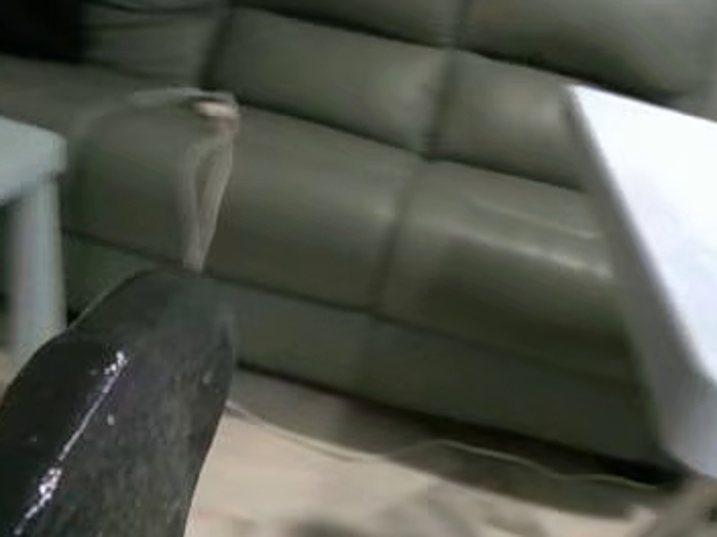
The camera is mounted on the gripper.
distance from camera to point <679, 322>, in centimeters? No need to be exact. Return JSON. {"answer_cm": 42}
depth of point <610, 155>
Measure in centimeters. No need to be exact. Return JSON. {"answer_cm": 72}
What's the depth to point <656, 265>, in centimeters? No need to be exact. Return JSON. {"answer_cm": 50}
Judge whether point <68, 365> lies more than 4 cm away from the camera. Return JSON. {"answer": true}
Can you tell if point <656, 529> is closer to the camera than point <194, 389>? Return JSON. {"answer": false}
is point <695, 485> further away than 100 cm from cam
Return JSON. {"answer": false}
